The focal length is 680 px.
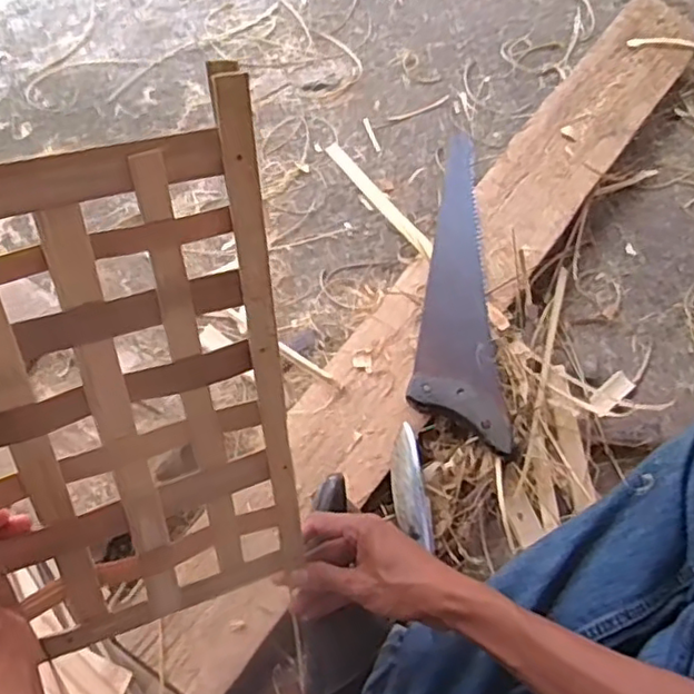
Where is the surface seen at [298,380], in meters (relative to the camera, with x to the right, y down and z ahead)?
(-0.058, 0.040, 0.809)

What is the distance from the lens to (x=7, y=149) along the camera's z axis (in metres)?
0.970

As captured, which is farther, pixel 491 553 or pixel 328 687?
pixel 491 553

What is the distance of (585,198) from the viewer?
34.71 inches

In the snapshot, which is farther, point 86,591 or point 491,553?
point 491,553

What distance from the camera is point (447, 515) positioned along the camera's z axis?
71.6cm

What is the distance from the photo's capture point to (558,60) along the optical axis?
1041 millimetres

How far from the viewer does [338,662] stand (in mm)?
588

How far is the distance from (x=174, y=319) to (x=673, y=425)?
620mm

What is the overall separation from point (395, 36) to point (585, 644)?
0.924m

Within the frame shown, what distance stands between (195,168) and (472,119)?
2.316ft

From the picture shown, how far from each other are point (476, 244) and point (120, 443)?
533 mm

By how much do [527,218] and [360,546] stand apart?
0.501 m

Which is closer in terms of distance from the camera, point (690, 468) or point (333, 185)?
point (690, 468)

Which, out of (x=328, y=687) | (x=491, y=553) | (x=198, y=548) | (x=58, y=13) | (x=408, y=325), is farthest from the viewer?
(x=58, y=13)

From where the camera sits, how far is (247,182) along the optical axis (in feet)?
1.305

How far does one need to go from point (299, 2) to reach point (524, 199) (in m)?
0.519

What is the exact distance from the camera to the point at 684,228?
923 millimetres

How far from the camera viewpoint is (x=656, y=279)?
2.911 feet

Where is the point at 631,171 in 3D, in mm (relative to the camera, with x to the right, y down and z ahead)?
(399, -246, 959)

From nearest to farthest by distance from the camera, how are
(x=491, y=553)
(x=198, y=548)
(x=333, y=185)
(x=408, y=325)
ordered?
(x=198, y=548), (x=491, y=553), (x=408, y=325), (x=333, y=185)

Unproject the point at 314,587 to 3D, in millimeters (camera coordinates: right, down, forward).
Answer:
(-26, 191, 538)

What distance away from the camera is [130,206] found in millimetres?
914
